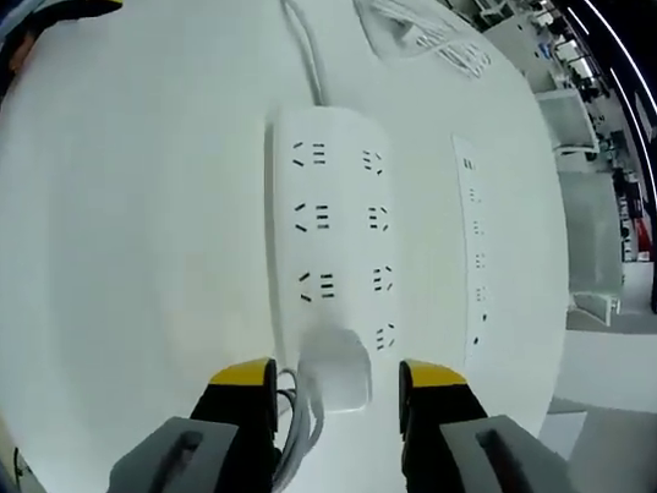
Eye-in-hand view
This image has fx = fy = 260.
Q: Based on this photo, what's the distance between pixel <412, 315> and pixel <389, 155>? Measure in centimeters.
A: approximately 15.4 centimeters
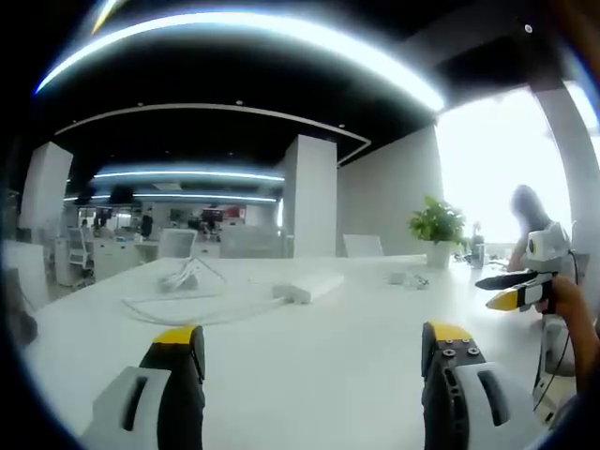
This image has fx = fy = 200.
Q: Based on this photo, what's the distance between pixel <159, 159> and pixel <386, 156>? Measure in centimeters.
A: approximately 463.1 centimeters
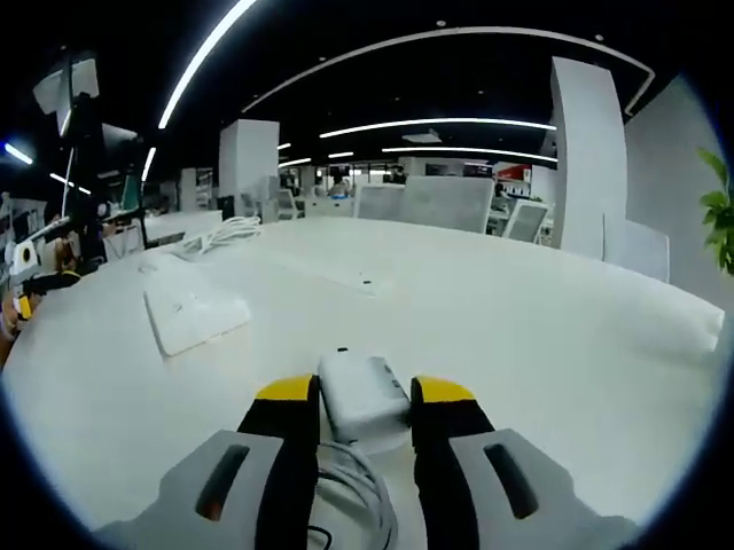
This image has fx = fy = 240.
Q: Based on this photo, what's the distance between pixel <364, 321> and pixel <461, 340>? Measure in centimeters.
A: approximately 9.3 centimeters
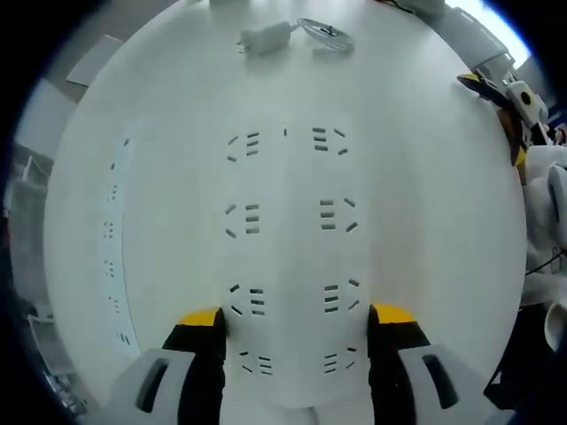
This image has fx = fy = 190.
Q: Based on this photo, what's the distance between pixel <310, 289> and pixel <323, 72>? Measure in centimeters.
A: approximately 19.3 centimeters
